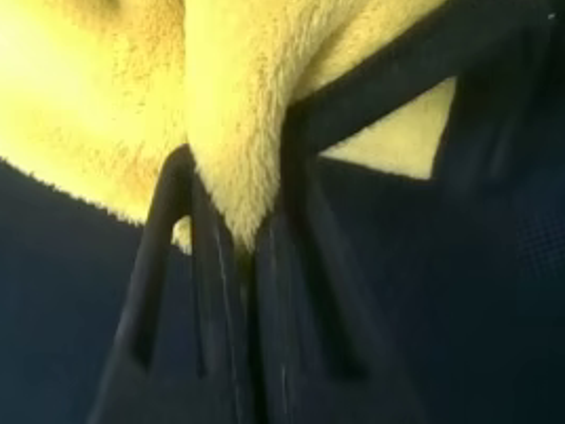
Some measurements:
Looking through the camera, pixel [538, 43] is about 17 cm away.
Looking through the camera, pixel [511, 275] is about 19 cm away.
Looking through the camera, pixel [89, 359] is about 23 cm away.
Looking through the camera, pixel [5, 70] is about 14 cm away.
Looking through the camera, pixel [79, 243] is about 21 cm away.
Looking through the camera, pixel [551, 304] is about 19 cm away.
